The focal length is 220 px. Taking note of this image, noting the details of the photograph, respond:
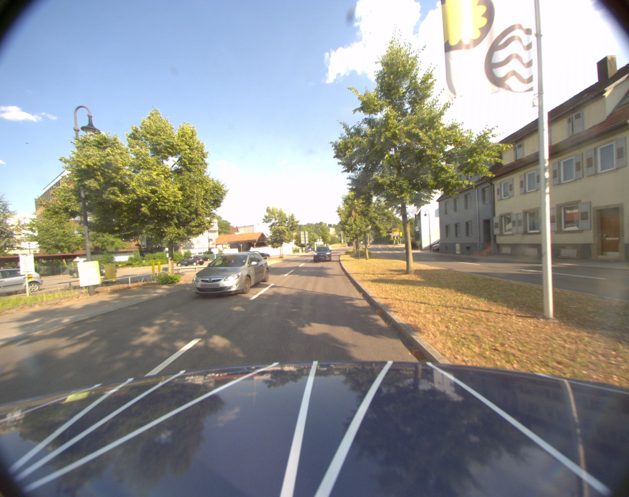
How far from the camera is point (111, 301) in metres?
7.81

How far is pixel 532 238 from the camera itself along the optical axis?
54.2 feet

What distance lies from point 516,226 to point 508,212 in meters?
1.50

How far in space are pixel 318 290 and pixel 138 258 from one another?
2046 inches

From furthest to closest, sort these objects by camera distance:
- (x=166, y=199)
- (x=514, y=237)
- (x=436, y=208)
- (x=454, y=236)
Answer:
(x=436, y=208) > (x=454, y=236) > (x=514, y=237) > (x=166, y=199)

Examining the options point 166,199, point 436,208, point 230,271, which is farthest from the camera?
point 436,208

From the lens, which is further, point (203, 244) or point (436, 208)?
point (203, 244)

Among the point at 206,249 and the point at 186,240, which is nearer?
the point at 186,240

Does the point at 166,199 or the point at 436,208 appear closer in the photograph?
the point at 166,199

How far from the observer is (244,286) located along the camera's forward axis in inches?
296

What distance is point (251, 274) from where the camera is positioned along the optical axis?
8.25 metres

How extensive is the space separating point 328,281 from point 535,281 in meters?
7.86

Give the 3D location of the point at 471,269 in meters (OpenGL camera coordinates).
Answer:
(8.62, -1.04, -12.23)

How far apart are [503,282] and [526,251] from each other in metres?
12.8

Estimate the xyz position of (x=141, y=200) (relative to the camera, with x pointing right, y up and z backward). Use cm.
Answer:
(-634, 183, -803)

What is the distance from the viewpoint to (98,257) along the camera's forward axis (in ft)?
131

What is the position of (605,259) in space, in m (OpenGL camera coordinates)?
(15.88, -0.47, -12.12)

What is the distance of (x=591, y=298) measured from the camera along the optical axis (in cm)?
566

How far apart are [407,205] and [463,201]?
21.4 meters

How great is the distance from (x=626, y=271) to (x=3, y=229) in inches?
2542

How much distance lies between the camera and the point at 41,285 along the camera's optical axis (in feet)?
42.3

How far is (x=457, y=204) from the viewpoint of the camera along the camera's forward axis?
26.3 meters

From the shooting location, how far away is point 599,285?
23.6 ft
